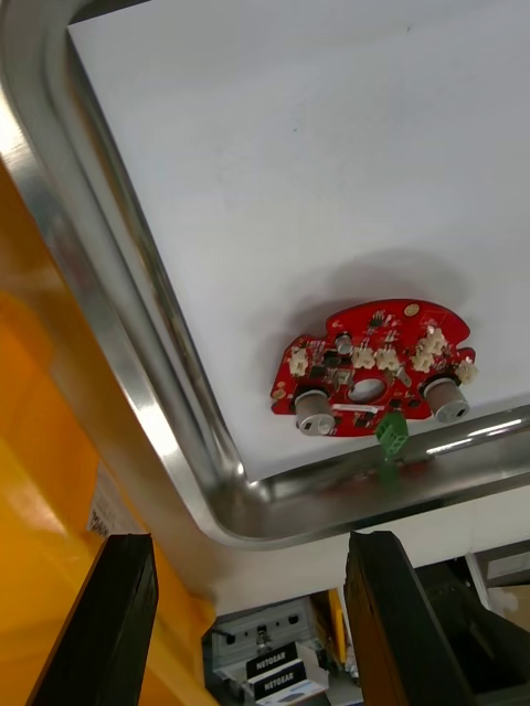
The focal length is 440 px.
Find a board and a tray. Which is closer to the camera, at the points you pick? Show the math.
Board: pixel (375, 371), depth ~ 19.6 cm
Tray: pixel (120, 343), depth ~ 15.2 cm
Compare the depths: 15.2 < 19.6
Closer: tray
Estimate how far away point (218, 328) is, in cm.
18.6
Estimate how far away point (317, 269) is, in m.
0.18
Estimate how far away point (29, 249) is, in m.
0.16
